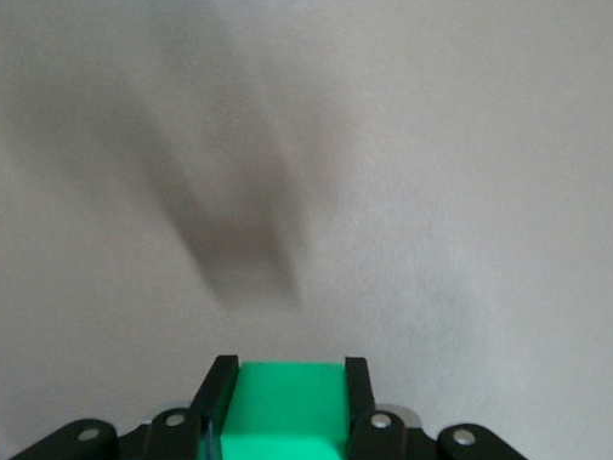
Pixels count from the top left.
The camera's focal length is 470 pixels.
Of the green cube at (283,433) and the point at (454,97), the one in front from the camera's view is the green cube at (283,433).
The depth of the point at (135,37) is 18.1cm.
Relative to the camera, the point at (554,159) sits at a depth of 19.4cm.
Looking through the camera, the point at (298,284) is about 21.6cm away.
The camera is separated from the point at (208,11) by 17.8cm.
